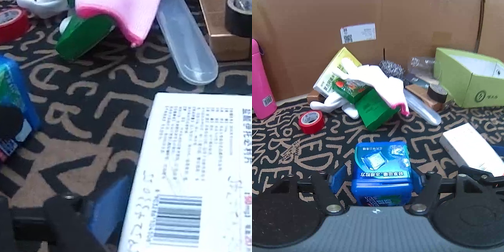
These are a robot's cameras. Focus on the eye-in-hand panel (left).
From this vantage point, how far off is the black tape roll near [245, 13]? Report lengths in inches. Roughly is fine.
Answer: Approximately 9 inches.
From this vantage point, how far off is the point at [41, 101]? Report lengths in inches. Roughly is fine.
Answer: Approximately 10 inches.
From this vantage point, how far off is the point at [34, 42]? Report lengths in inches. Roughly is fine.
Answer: Approximately 13 inches.
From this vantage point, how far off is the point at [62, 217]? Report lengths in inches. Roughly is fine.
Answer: Approximately 3 inches.
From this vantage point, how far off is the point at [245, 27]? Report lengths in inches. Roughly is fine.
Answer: Approximately 9 inches.
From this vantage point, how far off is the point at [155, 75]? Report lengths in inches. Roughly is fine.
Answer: Approximately 10 inches.
